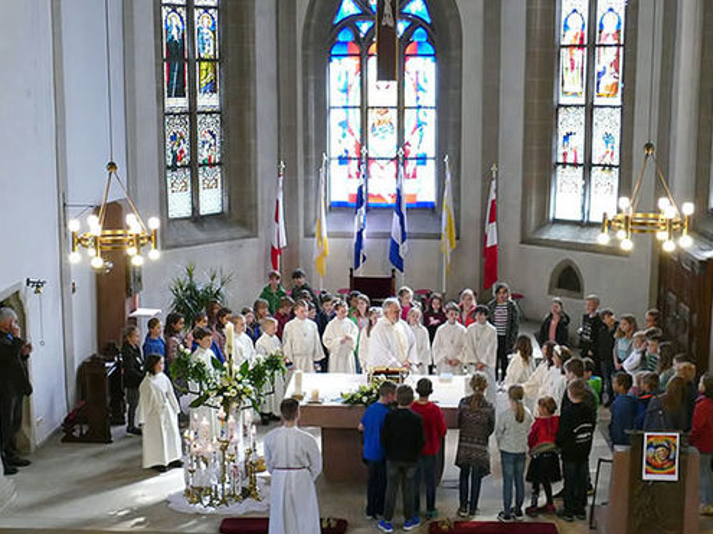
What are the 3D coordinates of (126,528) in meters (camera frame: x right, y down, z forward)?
(-2.28, 2.60, 12.11)

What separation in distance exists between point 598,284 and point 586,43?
155 inches

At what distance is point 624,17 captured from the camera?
19.4 m

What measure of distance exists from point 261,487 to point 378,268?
8.83 meters

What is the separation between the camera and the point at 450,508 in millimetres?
12749

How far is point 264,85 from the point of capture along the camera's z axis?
67.5ft

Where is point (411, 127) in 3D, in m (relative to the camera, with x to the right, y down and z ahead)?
(0.96, -2.45, 21.41)

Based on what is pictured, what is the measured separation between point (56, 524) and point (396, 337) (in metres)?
5.15

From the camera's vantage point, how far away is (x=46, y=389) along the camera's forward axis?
15.0m

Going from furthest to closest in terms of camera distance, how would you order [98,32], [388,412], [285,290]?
[285,290] → [98,32] → [388,412]

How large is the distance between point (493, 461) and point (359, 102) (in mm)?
8879

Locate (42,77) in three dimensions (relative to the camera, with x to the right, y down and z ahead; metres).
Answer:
(-3.77, -2.29, 14.74)

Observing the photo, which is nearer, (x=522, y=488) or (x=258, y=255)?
(x=522, y=488)

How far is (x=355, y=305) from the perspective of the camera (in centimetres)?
1658

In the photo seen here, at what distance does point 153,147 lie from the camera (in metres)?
18.8

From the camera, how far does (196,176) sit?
19968 mm

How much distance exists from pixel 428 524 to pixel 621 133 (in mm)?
9383

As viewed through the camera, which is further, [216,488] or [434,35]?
[434,35]

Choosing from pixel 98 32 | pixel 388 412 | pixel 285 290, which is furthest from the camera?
pixel 285 290

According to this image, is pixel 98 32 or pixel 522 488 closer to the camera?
pixel 522 488

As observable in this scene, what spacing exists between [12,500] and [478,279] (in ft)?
34.0

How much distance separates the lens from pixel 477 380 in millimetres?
11911

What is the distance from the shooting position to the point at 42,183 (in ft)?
48.1
